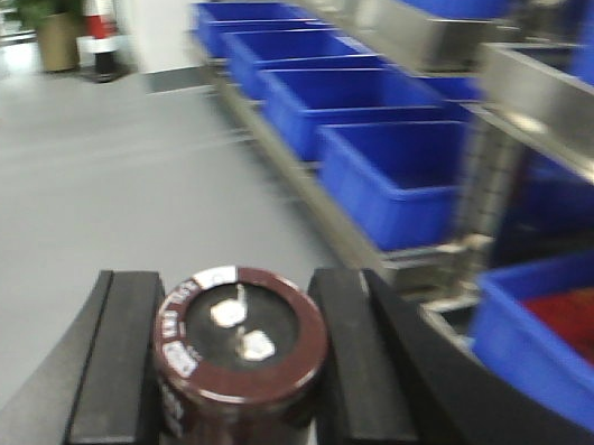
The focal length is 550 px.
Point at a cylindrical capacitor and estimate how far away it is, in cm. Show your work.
Location: (241, 337)
Edge pixels: (155, 356), (325, 356)
Apparent size = 325 - 155 = 170 px
True size: about 3.0 cm
Distance from the camera = focal length * true size / apparent size = 550 * 3.0 / 170 = 9.7 cm
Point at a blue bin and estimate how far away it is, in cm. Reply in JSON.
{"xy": [393, 194], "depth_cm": 115.4}
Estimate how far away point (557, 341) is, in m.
0.842
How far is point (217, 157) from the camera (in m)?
2.276
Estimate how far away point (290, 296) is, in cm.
10.8
